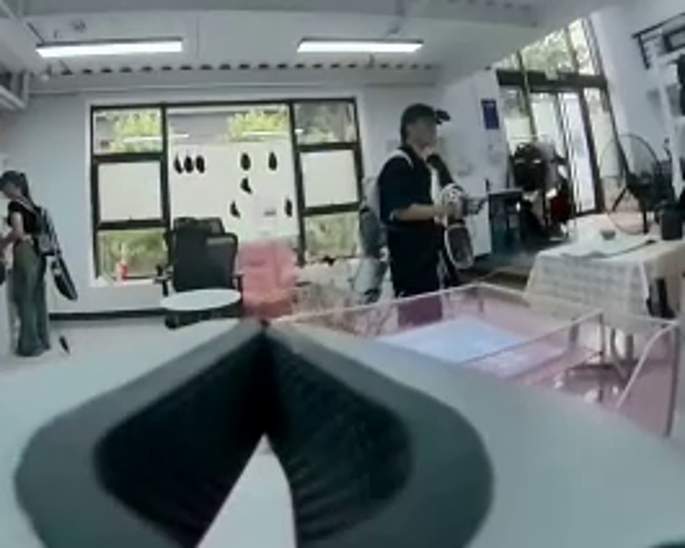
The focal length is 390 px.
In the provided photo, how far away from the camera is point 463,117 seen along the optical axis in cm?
496.9

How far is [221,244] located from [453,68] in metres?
3.64

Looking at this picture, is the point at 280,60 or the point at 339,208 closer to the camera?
the point at 280,60

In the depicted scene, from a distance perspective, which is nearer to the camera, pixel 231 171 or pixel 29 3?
pixel 29 3

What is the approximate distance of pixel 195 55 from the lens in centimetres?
342.9

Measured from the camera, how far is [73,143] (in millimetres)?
3601

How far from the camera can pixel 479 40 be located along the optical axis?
3.87 metres

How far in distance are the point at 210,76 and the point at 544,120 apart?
17.429ft

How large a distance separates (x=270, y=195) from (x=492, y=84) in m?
3.56

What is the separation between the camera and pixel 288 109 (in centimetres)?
430.9

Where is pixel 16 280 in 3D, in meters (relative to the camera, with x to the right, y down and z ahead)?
(-2.580, 0.237, 2.610)

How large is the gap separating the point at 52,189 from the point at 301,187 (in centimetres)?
292.2

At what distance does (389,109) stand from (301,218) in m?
1.75

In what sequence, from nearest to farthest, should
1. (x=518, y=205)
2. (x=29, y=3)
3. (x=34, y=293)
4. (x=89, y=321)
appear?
(x=29, y=3)
(x=34, y=293)
(x=89, y=321)
(x=518, y=205)

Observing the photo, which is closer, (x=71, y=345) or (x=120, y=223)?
(x=71, y=345)

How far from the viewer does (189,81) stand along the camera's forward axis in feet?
12.59

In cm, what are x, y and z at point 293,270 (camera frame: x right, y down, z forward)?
(-46.2, -2.7, 378.4)

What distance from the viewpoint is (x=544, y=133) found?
5.94m

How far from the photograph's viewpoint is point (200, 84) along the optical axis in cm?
388.6

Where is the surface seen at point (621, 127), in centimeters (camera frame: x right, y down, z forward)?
(553.6, -239.4, 663.5)

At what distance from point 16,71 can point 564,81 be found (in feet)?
27.07

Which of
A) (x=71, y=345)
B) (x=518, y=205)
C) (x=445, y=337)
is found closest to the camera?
(x=445, y=337)

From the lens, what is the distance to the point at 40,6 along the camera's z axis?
1.79 meters
